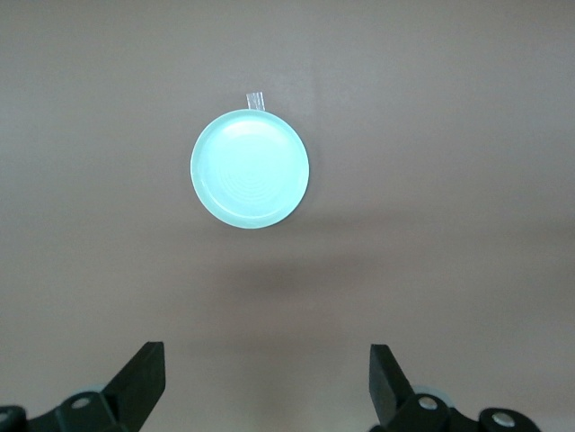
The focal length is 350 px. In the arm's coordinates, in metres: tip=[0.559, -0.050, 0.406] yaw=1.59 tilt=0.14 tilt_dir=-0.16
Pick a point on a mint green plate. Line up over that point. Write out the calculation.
Mint green plate: pixel (248, 166)
Spot straight below the gripper: (290, 201)
Offset right in the image ≈ -0.064 m
Offset up in the image ≈ 0.057 m
Image right, in the arm's axes = (cos(yaw), sin(yaw)) = (cos(1.59), sin(1.59)) = (-0.019, 1.000)
Image up, in the arm's axes = (-sin(yaw), cos(yaw)) = (-1.000, -0.019)
Move = offset right × image right + offset up × image up = -0.064 × (-0.019, 1.000) + 0.057 × (-1.000, -0.019) = (-0.056, -0.065) m
Goal = tip + move = (0.559, -0.050) + (-0.056, -0.065) = (0.503, -0.115) m
Distance to move = √((-0.056)² + (-0.065)²) = 0.086 m
Already lined up (within 0.02 m)? 0.086 ≥ 0.02, so no
